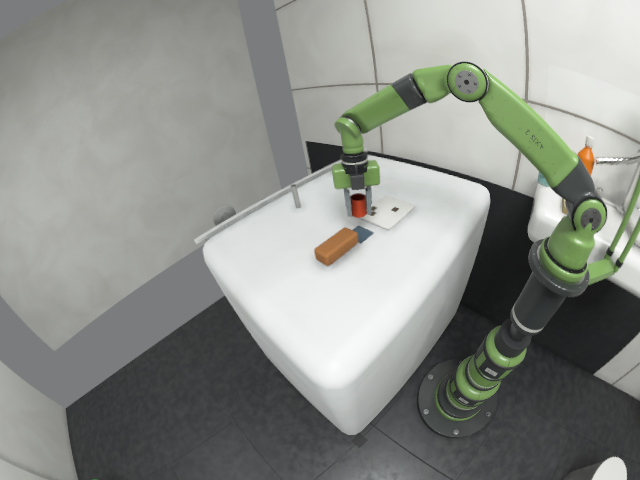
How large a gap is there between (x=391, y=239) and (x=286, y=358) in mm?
408

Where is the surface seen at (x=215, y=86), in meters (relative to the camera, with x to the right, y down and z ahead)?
(-0.926, -1.360, 1.810)

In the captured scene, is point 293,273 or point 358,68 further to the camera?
point 358,68

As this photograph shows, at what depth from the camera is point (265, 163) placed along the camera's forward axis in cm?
250.3

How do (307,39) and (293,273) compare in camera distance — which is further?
(307,39)

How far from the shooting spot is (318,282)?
0.588 m

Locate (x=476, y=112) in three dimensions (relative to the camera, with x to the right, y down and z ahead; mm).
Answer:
(627, -511, 782)

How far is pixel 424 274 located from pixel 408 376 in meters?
0.708

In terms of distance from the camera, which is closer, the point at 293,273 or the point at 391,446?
the point at 293,273

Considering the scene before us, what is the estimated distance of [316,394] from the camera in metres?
0.548

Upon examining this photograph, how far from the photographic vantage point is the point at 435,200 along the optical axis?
786 millimetres

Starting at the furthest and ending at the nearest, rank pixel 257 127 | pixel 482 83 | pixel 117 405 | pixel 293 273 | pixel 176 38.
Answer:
1. pixel 257 127
2. pixel 176 38
3. pixel 117 405
4. pixel 293 273
5. pixel 482 83

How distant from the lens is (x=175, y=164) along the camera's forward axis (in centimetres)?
186.8

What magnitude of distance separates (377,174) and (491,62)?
2.334ft

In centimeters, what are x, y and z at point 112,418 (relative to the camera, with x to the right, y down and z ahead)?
(-137.4, 118.2, 95.2)

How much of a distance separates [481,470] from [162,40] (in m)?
3.385

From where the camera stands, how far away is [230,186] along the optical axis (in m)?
2.332

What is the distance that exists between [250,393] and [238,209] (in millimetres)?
1825

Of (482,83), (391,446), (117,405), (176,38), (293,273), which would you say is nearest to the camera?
(482,83)

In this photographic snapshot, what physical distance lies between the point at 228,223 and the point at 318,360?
61.4cm

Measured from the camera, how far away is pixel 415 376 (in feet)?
3.588

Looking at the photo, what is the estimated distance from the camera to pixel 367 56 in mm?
981

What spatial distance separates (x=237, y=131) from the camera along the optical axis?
7.049 ft
